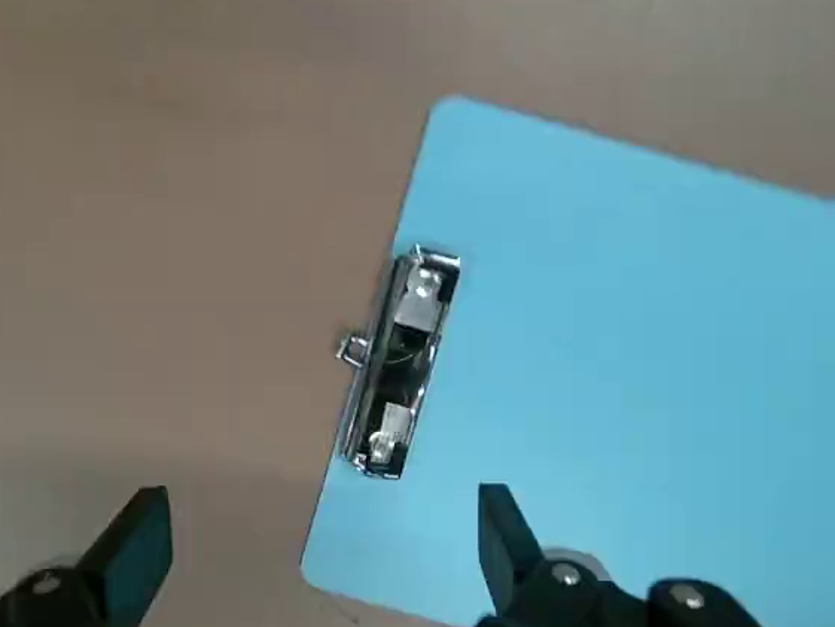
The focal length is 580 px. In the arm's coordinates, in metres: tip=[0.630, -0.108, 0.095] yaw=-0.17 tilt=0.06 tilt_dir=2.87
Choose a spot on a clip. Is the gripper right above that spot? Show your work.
Clip: at (396, 362)
Going straight down, the gripper lands at: (353, 397)
Offset right in the picture ~ 0.019 m
Offset up in the picture ~ 0.015 m
Picture right, in the arm's axes = (cos(yaw), sin(yaw)) = (cos(-0.17), sin(-0.17)) = (0.986, -0.169)
Picture up, in the arm's axes = (-sin(yaw), cos(yaw)) = (0.169, 0.986)
Move = offset right * picture right + offset up * picture up = 0.019 * (0.986, -0.169) + 0.015 * (0.169, 0.986) = (0.021, 0.012) m
New position = tip + move = (0.630, -0.108) + (0.021, 0.012) = (0.651, -0.096) m
Distance to move = sqrt(0.021**2 + 0.012**2) = 0.024 m
Lined up (within 0.02 m)? 0.024 >= 0.02, so no
